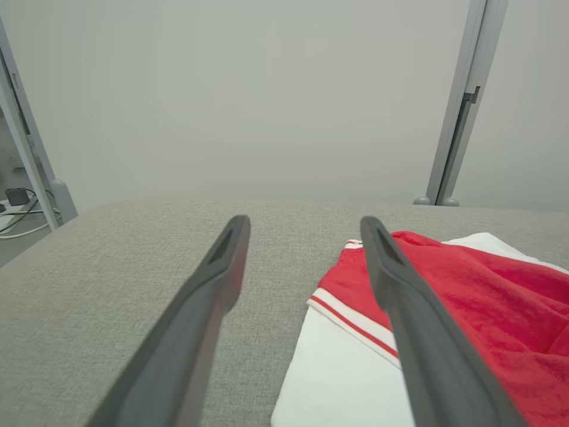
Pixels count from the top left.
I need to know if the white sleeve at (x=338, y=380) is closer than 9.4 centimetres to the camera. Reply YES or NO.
NO
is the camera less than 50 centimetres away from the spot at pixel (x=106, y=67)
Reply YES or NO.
NO
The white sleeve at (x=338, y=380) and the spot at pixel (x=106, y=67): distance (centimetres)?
75.7
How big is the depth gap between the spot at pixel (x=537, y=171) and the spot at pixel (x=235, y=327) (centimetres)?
38.3
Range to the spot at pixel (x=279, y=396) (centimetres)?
18.3
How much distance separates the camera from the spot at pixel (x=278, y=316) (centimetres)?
23.7
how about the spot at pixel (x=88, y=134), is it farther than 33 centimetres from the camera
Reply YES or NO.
YES
